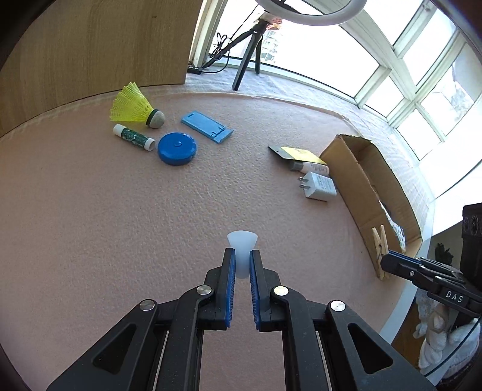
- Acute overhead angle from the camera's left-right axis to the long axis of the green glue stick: 19 degrees
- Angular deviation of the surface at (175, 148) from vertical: 89 degrees
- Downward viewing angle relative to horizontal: 53 degrees
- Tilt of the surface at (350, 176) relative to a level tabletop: 85 degrees
